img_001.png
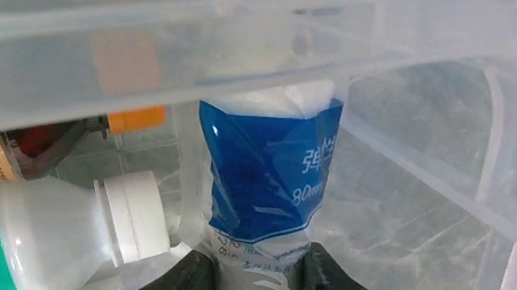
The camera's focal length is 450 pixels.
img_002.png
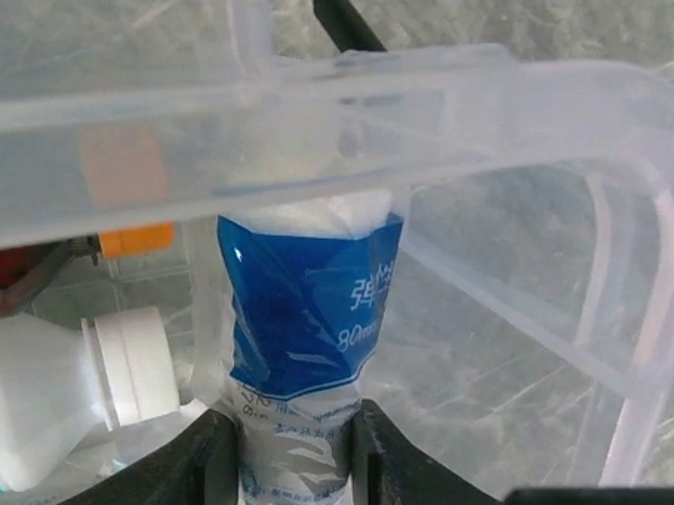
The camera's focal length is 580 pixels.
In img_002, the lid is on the left.
